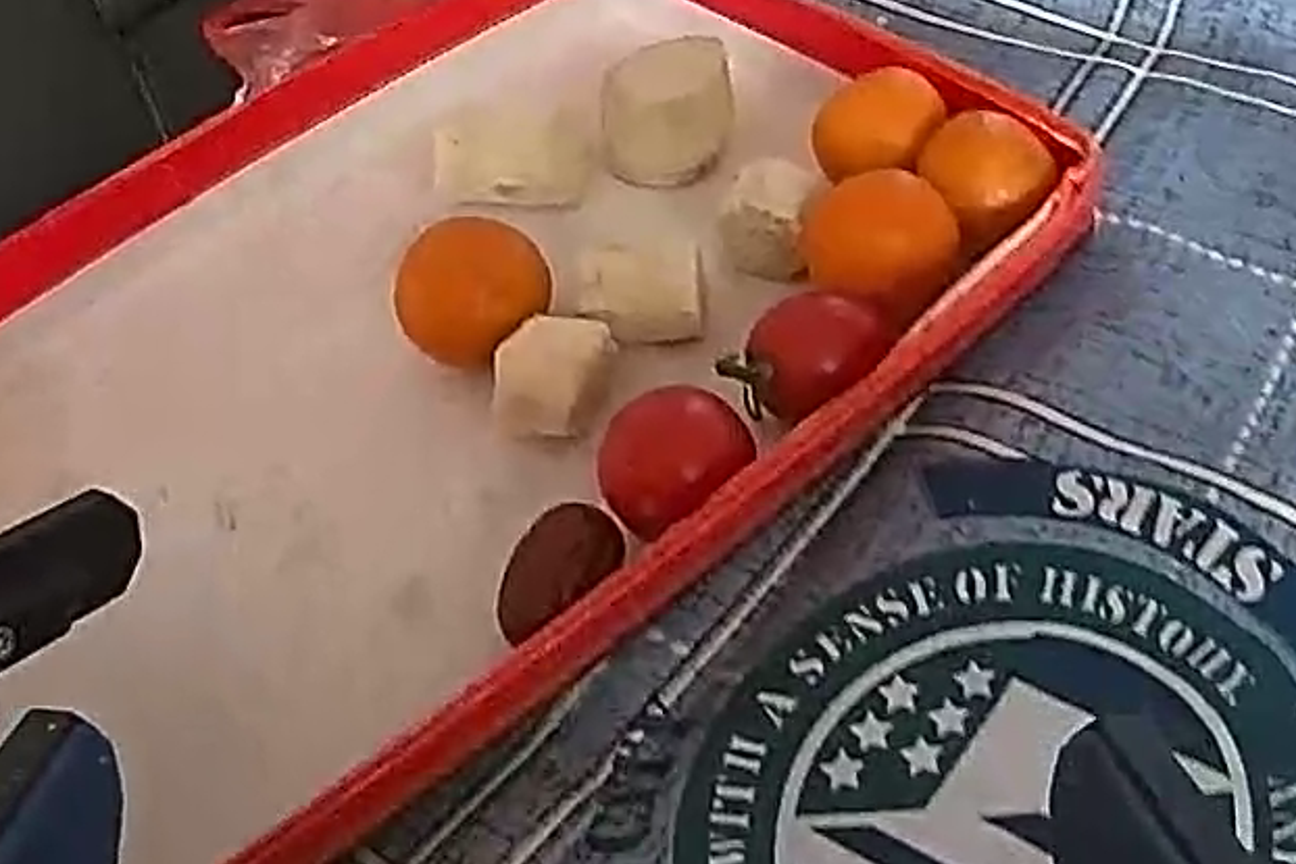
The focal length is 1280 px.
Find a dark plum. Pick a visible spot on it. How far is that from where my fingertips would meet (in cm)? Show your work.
Where the fingertips would meet: pixel (589, 724), depth ≈ 12.9 cm
Dark plum: pixel (561, 571), depth ≈ 24.3 cm
Forward = object depth − fingertip depth = 24.3 − 12.9 = 11.4 cm
Right of the fingertips ≈ -0.4 cm
Down from the fingertips ≈ 0.2 cm
Total distance = √(forward² + right² + down²) = √(11.4² + (-0.4)² + 0.2²) = 11.4 cm
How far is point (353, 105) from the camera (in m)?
0.382
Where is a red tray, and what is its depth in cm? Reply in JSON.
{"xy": [1005, 234], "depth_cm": 28.4}
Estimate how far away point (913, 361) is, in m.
0.251
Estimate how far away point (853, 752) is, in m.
0.223
